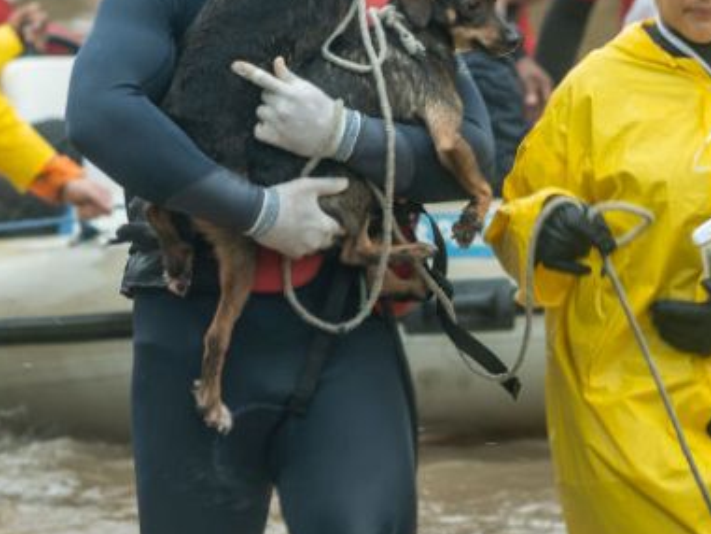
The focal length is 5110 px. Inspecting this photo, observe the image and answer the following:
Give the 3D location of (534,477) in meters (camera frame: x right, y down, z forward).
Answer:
(0.53, 0.62, 15.11)

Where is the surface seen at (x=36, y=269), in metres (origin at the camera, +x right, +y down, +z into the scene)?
(-1.00, 0.01, 15.95)

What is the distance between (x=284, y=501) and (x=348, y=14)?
85cm

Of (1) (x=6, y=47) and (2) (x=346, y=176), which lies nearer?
(2) (x=346, y=176)

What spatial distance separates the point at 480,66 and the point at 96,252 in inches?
74.8

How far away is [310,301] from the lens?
882 cm

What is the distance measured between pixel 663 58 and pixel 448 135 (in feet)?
2.74

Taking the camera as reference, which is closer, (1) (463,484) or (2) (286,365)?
(2) (286,365)

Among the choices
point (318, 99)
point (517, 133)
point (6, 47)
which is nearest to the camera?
point (318, 99)

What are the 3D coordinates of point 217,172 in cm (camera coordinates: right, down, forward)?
(-23, -16, 850)

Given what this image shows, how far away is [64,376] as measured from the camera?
15808mm

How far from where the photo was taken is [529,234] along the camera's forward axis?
30.2 ft

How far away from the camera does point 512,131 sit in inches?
569

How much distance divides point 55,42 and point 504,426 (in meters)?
3.68

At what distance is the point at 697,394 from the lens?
9.34 metres

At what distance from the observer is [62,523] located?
1446cm

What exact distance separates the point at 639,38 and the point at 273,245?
53.2 inches

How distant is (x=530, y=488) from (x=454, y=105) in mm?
5957

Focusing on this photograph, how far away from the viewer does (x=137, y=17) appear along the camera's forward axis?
8.87 m

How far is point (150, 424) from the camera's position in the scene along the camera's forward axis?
29.4 ft

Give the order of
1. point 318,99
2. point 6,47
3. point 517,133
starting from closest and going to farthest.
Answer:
point 318,99 → point 517,133 → point 6,47

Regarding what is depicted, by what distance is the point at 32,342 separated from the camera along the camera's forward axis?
1576cm

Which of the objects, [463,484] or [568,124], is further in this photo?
[463,484]
